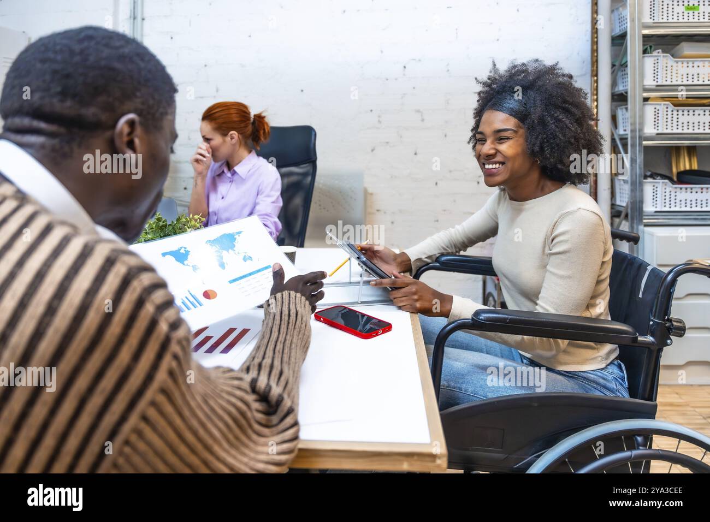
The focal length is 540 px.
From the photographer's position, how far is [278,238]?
2.56 metres

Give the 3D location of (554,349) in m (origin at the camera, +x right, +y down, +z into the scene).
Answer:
(0.46, 0.20, 1.24)

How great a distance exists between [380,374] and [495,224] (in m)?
1.00

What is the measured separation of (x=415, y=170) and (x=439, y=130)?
266 millimetres

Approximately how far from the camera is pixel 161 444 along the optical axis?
1.68 feet

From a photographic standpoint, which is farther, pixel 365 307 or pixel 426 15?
pixel 426 15

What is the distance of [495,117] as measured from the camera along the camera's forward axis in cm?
149

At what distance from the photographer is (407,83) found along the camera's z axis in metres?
3.16

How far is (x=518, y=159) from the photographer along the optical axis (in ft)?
4.74

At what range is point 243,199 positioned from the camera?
239 centimetres

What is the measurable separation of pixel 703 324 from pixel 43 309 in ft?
9.08

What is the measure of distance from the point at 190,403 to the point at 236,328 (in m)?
0.60

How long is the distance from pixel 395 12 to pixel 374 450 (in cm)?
296

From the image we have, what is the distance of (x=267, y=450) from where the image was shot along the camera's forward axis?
2.03 ft

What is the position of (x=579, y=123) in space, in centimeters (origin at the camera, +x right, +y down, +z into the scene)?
(61, -38, 148)

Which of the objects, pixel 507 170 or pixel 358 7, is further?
pixel 358 7

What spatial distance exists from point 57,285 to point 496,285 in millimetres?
2678

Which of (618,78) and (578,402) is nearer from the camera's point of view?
(578,402)

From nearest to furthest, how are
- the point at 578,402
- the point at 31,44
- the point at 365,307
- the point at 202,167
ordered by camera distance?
1. the point at 31,44
2. the point at 578,402
3. the point at 365,307
4. the point at 202,167

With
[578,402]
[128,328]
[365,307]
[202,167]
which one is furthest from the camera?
[202,167]

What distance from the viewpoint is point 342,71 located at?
10.4 feet

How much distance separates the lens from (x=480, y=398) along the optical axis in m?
1.15

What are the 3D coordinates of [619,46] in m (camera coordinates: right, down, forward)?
(1.46, -1.19, 3.00)
